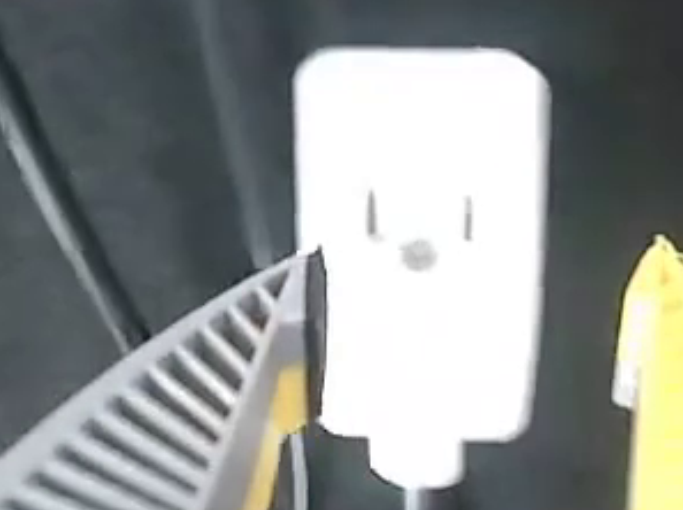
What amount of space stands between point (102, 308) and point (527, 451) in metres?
0.067

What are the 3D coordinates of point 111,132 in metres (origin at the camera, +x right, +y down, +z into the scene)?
(-0.034, -0.018, 0.155)

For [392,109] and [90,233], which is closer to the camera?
[392,109]

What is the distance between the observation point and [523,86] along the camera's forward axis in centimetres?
13.1

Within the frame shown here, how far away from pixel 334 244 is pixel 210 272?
0.089 ft

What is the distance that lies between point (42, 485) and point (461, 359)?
63 mm

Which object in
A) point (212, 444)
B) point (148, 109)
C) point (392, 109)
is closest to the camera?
point (212, 444)

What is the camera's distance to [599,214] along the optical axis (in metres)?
0.149

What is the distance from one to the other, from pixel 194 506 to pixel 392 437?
57 millimetres

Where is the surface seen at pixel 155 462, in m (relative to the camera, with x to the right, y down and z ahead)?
(-0.017, 0.018, 0.097)

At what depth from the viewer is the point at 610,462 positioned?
0.157 metres

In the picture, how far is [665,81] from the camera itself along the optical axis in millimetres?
144

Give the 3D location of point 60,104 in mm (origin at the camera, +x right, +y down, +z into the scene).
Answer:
(-42, -22, 155)

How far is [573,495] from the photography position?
0.521ft

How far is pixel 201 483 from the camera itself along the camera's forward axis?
9.4 centimetres

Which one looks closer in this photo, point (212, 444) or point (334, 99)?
point (212, 444)

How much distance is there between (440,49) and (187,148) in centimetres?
4.0

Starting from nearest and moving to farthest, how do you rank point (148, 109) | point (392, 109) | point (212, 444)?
1. point (212, 444)
2. point (392, 109)
3. point (148, 109)

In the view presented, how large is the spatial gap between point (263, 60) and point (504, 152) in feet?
0.130

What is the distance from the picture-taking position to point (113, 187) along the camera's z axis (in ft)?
0.514

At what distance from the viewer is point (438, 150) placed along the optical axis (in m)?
0.133

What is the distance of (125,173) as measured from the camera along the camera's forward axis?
6.14 inches
